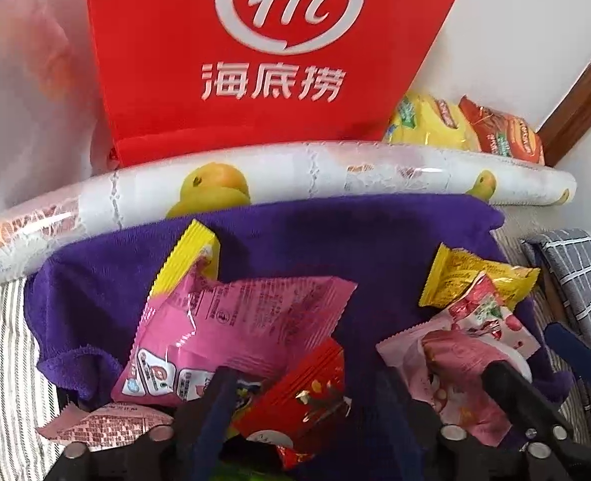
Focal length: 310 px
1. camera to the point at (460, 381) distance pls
12.5 centimetres
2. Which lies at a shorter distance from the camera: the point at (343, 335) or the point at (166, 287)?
The point at (166, 287)
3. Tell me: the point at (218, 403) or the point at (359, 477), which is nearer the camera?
The point at (218, 403)
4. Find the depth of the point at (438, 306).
19.8 centimetres
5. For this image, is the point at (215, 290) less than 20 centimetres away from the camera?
Yes
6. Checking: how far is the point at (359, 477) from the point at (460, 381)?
8.4 centimetres
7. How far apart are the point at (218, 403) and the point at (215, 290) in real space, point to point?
5.1 centimetres
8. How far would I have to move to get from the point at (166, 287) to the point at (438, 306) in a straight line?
17.6 centimetres
